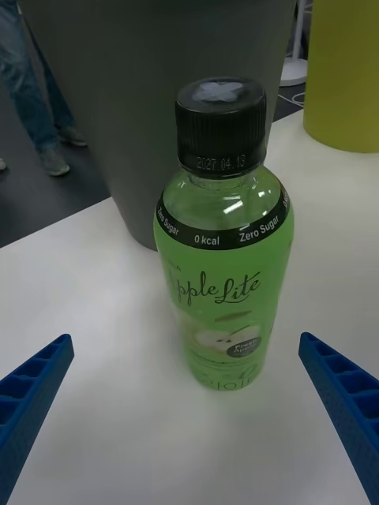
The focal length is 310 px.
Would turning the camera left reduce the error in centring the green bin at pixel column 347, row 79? No
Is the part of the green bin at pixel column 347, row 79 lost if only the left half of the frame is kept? Yes
